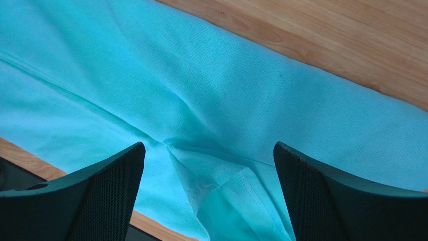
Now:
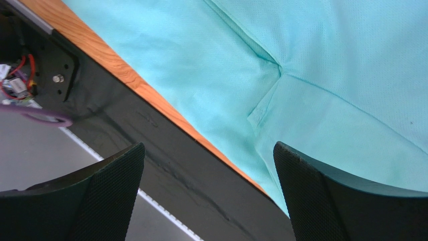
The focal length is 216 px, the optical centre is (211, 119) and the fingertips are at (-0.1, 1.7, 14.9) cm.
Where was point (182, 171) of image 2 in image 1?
out of view
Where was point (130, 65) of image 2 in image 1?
[49, 163]
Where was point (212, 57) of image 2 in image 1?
[114, 142]
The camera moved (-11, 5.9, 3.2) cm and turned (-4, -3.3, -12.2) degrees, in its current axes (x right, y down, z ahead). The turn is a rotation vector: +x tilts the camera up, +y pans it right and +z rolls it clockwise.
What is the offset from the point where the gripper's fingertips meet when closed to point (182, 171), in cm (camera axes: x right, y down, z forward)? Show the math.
Match in image 1: out of view, so can't triangulate
Depth by eye ≈ 27.2 cm
Right of the camera = (x − centre x) × depth / focal length = (182 − 211) × 27.2 / 216 = -3.7 cm
Down from the camera = (y − centre y) × depth / focal length = (171 − 119) × 27.2 / 216 = 6.5 cm
From the fingertips = (right, down, depth) − fingertips = (-3.7, 6.5, 27.2) − (-0.1, 1.7, 14.9) = (-3.6, 4.8, 12.3) cm
Between the fingers? no
